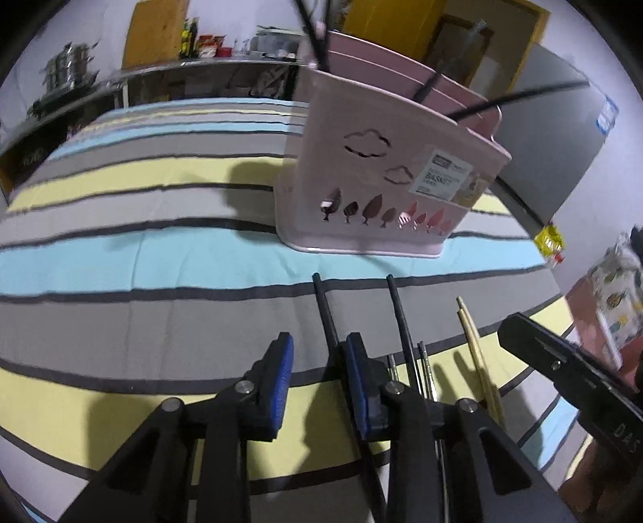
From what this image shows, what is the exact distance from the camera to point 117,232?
0.418 ft

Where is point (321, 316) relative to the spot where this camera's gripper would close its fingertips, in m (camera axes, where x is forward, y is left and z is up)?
(0.005, -0.002, 0.013)

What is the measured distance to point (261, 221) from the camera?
0.17 m

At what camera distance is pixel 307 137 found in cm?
10.9

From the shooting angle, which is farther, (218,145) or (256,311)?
(218,145)

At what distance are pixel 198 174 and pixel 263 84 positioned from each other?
1.43 m

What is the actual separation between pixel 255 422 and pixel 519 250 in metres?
0.35

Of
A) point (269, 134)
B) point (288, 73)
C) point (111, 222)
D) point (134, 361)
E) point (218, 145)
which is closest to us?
point (134, 361)

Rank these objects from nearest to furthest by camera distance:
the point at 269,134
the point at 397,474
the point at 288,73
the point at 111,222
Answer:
the point at 397,474 < the point at 111,222 < the point at 269,134 < the point at 288,73

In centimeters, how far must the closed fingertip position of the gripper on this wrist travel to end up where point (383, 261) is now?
7.8

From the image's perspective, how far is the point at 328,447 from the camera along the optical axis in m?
0.10

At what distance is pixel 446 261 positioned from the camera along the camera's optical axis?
0.635ft

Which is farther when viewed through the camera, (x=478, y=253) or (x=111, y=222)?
(x=478, y=253)

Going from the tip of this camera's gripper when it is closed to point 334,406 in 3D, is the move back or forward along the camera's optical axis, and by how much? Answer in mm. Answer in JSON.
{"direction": "back", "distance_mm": 22}

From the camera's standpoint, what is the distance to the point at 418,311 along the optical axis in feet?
0.51

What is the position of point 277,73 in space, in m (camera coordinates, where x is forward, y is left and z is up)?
(1.089, 0.242, 1.202)

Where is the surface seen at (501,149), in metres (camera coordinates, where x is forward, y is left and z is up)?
(0.113, -0.121, 0.084)

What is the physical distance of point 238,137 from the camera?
0.765 ft

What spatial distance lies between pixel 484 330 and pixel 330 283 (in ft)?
0.43

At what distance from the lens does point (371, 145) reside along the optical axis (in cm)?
10.9

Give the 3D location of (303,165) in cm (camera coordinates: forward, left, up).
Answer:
(12.2, 0.8, 5.9)

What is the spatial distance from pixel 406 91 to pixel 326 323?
0.503 feet

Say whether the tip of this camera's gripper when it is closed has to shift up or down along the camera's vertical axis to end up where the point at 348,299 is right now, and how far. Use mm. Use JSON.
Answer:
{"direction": "up", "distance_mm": 21}

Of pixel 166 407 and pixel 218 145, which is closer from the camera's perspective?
pixel 166 407

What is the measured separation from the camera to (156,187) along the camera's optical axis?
0.525ft

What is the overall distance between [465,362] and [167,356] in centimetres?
17.9

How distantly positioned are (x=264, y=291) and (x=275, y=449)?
8.4 centimetres
